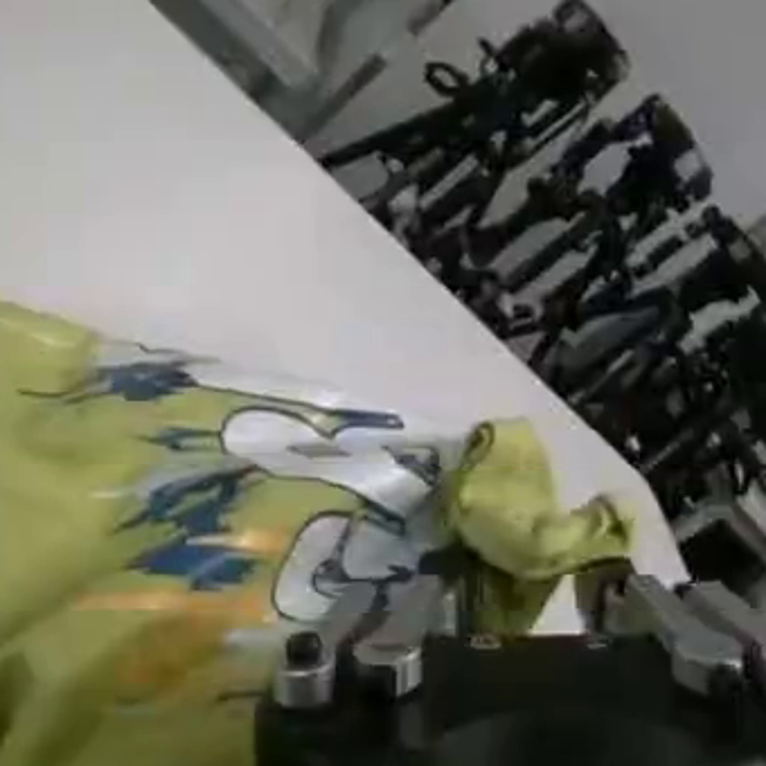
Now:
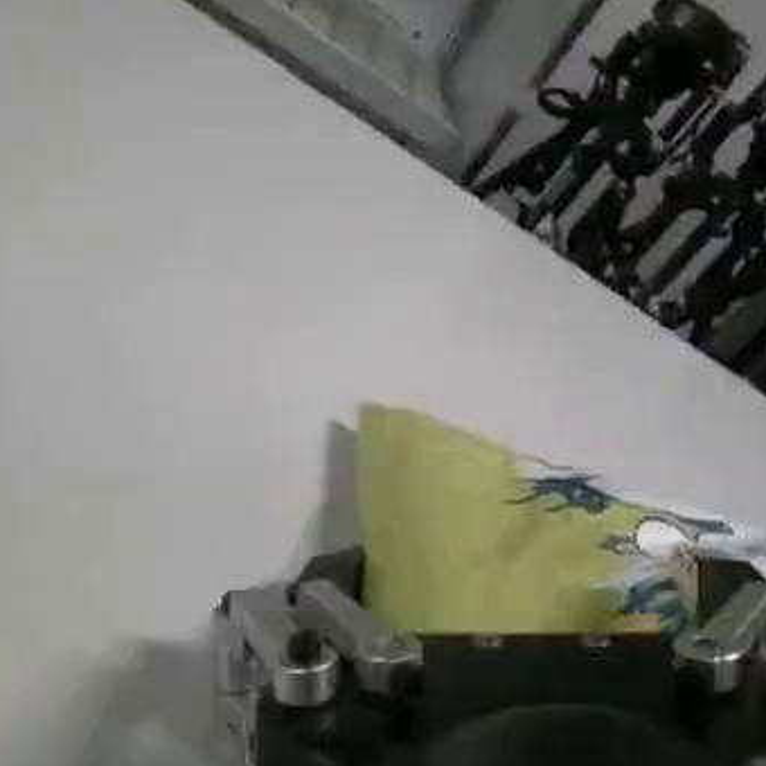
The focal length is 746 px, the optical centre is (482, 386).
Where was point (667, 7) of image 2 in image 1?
[568, 11]
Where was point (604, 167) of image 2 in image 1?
[473, 153]
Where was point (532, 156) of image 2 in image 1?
[409, 127]
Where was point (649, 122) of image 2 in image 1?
[526, 118]
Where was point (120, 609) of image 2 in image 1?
out of view
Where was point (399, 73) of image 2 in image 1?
[273, 5]
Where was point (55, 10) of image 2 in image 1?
out of view
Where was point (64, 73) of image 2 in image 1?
out of view
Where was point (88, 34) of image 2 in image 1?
out of view
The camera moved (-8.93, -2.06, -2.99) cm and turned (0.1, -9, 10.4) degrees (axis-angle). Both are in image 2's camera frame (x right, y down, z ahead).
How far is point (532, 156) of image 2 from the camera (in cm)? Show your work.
Match in image 1: (409, 127)
Lens distortion: small
With the camera's turn undone = (409, 127) rotated by (-0.1, 9, -10.4) degrees = (481, 137)
Disparity in x = 481 - 532 = -51 px
Pixels from centre = 481 - 482 = -1 px
Depth = (focal length * move right - pixels from centre * move ahead) / disparity = (746 * (-8.93) - (-1) * (-2.99)) / (-51) = (-6661.78 - 2.99) / (-51) = -6664.77 / (-51) = 130.7 cm
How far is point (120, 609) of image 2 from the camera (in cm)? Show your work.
Match in image 1: out of view, so can't triangulate
Depth by eye ~ 16.2 cm
